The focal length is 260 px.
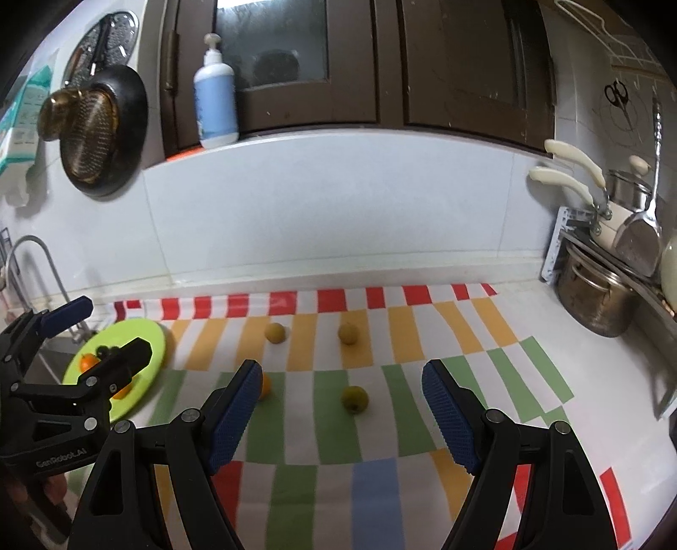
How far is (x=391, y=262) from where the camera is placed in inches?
15.89

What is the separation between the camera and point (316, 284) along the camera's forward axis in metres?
0.398

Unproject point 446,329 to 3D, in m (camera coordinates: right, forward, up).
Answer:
(0.143, 0.339, -0.053)

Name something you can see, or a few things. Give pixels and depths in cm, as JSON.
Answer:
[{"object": "striped cloth", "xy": [339, 423], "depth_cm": 23.1}]

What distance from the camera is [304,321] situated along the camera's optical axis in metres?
0.366

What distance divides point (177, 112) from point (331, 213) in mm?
326

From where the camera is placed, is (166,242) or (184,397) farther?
(166,242)

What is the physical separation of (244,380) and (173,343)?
318 millimetres

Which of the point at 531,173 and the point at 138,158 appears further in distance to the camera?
the point at 531,173

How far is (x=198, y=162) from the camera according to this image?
292mm

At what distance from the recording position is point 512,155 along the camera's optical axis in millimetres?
317

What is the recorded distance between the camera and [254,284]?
0.390 meters

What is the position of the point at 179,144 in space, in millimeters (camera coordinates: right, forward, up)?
(-275, 323, 247)

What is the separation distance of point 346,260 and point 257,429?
270mm

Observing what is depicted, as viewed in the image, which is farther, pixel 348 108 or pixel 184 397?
pixel 348 108

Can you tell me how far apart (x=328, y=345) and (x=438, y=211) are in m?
0.257

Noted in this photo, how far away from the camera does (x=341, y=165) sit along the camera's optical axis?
1.055ft

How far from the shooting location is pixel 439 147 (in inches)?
12.31
